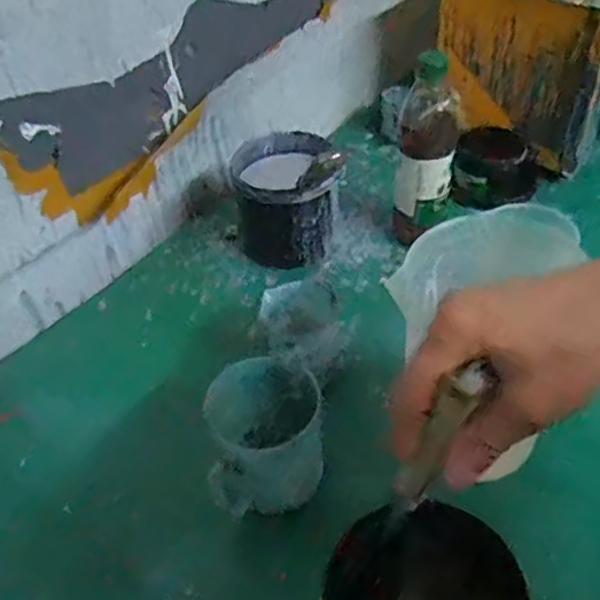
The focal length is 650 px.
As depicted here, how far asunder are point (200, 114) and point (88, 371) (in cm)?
35.3

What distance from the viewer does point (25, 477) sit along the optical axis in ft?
2.025

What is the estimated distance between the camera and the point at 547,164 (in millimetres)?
889

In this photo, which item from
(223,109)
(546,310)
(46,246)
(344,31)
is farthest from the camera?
(344,31)

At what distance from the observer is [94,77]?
694mm

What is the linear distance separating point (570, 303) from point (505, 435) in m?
0.070

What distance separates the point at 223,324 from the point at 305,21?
1.496 ft

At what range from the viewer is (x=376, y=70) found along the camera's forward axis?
102.7 cm

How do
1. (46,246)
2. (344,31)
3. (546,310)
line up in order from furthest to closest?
(344,31), (46,246), (546,310)

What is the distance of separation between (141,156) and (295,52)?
0.286m

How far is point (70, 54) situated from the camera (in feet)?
2.183

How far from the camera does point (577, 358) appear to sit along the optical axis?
0.963ft

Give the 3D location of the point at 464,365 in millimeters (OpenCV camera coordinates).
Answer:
(79, 31, 311)

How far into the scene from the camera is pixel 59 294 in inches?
30.70

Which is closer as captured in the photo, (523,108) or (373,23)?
(523,108)

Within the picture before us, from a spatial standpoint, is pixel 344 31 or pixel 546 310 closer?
pixel 546 310

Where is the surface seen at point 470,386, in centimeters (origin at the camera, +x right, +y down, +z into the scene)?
(8.2, 4.1, 31.1)

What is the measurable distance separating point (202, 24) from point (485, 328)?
606 mm

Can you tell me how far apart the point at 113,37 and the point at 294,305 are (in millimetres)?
343

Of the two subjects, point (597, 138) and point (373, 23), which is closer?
point (597, 138)

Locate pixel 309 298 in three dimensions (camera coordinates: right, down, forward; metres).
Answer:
(0.009, -0.001, 0.654)

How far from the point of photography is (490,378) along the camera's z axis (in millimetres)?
307

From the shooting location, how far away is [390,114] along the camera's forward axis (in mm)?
991
